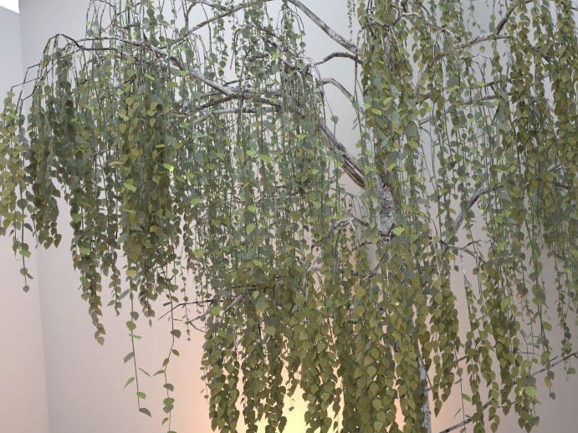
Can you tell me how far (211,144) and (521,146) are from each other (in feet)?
4.36

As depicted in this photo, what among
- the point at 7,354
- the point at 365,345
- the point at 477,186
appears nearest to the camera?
the point at 365,345

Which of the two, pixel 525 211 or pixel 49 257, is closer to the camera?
pixel 525 211

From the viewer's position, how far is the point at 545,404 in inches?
110

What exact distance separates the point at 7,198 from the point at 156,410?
6.95 ft

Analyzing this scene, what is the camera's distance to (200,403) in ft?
12.3

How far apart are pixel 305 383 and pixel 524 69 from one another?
97 cm

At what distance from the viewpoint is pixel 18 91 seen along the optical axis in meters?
4.57

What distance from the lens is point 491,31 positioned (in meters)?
2.05

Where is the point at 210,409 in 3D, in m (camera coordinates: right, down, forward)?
(-0.19, 0.50, 1.95)

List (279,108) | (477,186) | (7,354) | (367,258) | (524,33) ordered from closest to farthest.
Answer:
(477,186), (524,33), (279,108), (367,258), (7,354)

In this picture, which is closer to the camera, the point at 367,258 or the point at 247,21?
the point at 247,21

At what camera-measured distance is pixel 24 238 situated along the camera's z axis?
440cm

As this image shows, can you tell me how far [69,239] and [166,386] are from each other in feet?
7.43

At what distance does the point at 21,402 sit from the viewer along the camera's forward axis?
4.17m

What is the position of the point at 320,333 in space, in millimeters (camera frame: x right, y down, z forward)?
(68, 257, 1585)

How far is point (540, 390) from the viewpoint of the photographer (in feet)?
9.20

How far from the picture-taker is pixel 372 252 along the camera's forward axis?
3.32m

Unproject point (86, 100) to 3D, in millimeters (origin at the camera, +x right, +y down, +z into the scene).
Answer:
(-524, -305, 2213)

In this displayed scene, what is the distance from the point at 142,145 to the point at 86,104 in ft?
1.51

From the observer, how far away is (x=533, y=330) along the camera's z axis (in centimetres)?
285

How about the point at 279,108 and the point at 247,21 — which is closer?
the point at 279,108

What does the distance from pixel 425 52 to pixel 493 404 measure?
3.25ft
